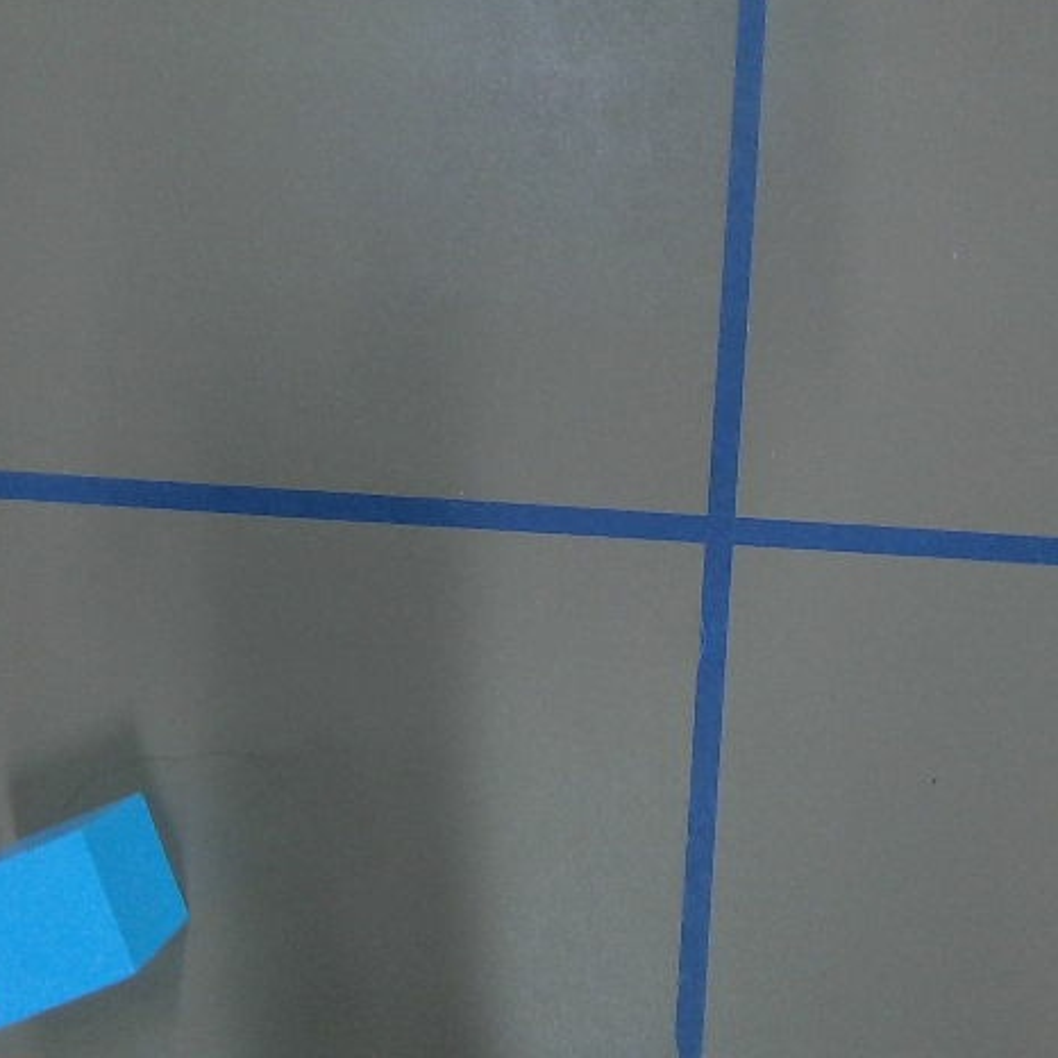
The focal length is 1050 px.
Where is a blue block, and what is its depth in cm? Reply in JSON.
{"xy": [66, 911], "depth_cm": 32.5}
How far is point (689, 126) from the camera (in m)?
0.38
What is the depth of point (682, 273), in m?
0.38
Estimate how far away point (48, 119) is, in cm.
37.8
